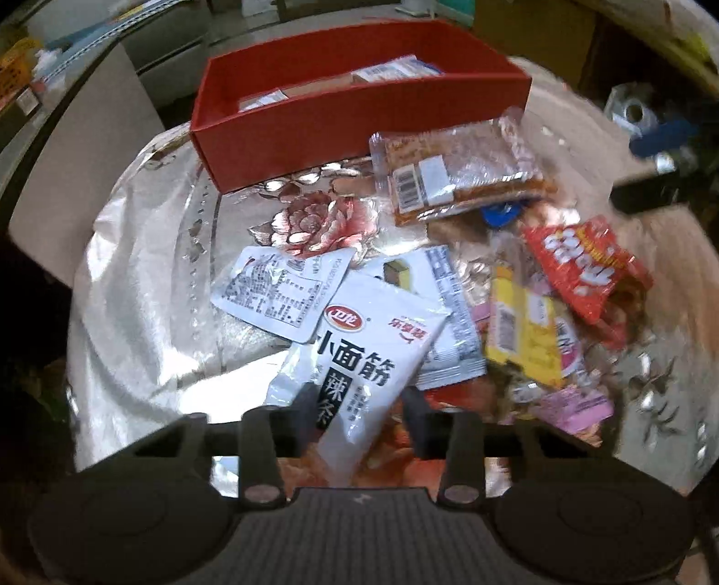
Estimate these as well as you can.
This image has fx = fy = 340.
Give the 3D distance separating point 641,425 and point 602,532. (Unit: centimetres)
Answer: approx. 20.3 cm
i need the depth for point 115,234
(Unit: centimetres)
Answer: approx. 25.4 cm
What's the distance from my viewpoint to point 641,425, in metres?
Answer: approx. 0.160 m
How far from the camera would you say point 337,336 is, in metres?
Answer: approx. 0.169 m
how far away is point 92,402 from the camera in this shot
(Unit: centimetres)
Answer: approx. 18.2 cm
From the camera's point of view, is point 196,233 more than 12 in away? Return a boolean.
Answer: false
